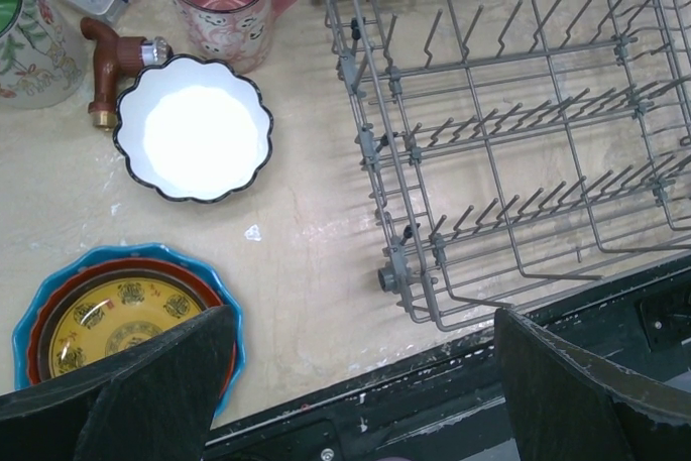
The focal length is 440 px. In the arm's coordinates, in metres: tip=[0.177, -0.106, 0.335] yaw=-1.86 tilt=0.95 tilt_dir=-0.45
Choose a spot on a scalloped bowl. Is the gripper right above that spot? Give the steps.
Scalloped bowl: pixel (109, 269)
Spot straight below the gripper: (305, 294)
Gap right in the picture ≈ -0.181 m
Gap up in the picture ≈ 0.022 m
Picture right, in the arm's axes = (cos(yaw), sin(yaw)) = (cos(-1.86), sin(-1.86)) = (-0.285, -0.958)
Picture up, in the arm's axes = (-sin(yaw), cos(yaw)) = (0.958, -0.285)
Move = gap right × picture right + gap up × picture up = -0.181 × (-0.285, -0.958) + 0.022 × (0.958, -0.285) = (0.073, 0.167) m
Goal = tip + move = (0.177, -0.106) + (0.073, 0.167) = (0.250, 0.061) m
Distance to move = √(0.073² + 0.167²) = 0.182 m
Lined up (within 0.02 m)? 0.182 ≥ 0.02, so no
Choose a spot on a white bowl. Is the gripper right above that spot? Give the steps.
White bowl: pixel (195, 121)
Spot straight below the gripper: (305, 294)
Gap right in the picture ≈ -0.116 m
Gap up in the picture ≈ 0.175 m
Picture right, in the arm's axes = (cos(yaw), sin(yaw)) = (cos(-1.86), sin(-1.86)) = (-0.285, -0.958)
Picture up, in the arm's axes = (-sin(yaw), cos(yaw)) = (0.958, -0.285)
Move = gap right × picture right + gap up × picture up = -0.116 × (-0.285, -0.958) + 0.175 × (0.958, -0.285) = (0.201, 0.061) m
Goal = tip + move = (0.177, -0.106) + (0.201, 0.061) = (0.378, -0.045) m
Distance to move = √(0.201² + 0.061²) = 0.210 m
Lined up (within 0.02 m)? 0.210 ≥ 0.02, so no
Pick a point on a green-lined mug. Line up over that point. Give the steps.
Green-lined mug: pixel (17, 49)
Spot straight below the gripper: (305, 294)
Gap right in the picture ≈ -0.229 m
Gap up in the picture ≈ 0.188 m
Picture right, in the arm's axes = (cos(yaw), sin(yaw)) = (cos(-1.86), sin(-1.86)) = (-0.285, -0.958)
Picture up, in the arm's axes = (-sin(yaw), cos(yaw)) = (0.958, -0.285)
Move = gap right × picture right + gap up × picture up = -0.229 × (-0.285, -0.958) + 0.188 × (0.958, -0.285) = (0.245, 0.166) m
Goal = tip + move = (0.177, -0.106) + (0.245, 0.166) = (0.422, 0.060) m
Distance to move = √(0.245² + 0.166²) = 0.296 m
Already lined up (within 0.02 m)? 0.296 ≥ 0.02, so no
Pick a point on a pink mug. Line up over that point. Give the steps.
Pink mug: pixel (231, 24)
Spot straight below the gripper: (305, 294)
Gap right in the picture ≈ -0.074 m
Gap up in the picture ≈ 0.228 m
Picture right, in the arm's axes = (cos(yaw), sin(yaw)) = (cos(-1.86), sin(-1.86)) = (-0.285, -0.958)
Picture up, in the arm's axes = (-sin(yaw), cos(yaw)) = (0.958, -0.285)
Move = gap right × picture right + gap up × picture up = -0.074 × (-0.285, -0.958) + 0.228 × (0.958, -0.285) = (0.240, 0.006) m
Goal = tip + move = (0.177, -0.106) + (0.240, 0.006) = (0.417, -0.100) m
Distance to move = √(0.240² + 0.006²) = 0.240 m
Already lined up (within 0.02 m)? 0.240 ≥ 0.02, so no
